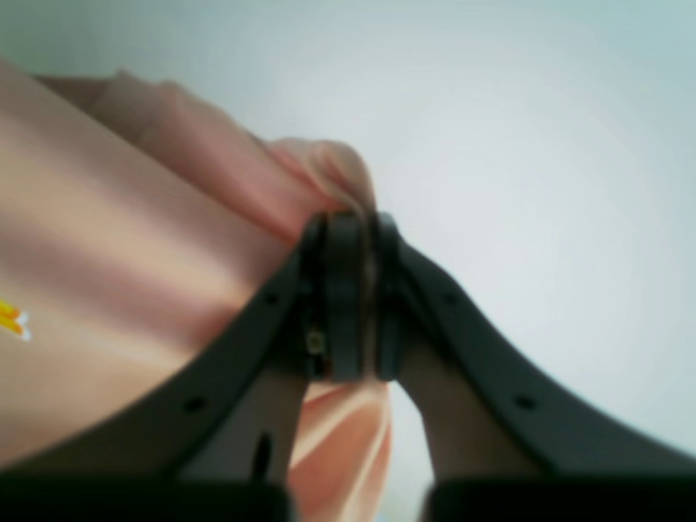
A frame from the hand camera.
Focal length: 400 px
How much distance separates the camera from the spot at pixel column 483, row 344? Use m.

Approximately 0.070m.

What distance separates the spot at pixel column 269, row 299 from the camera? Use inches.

Depth: 3.4in.

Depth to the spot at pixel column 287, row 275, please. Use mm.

Maybe 93mm.

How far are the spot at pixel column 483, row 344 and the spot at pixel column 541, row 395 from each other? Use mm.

13mm

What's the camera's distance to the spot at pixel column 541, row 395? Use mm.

The depth is 59mm.

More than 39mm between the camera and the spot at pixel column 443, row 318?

yes

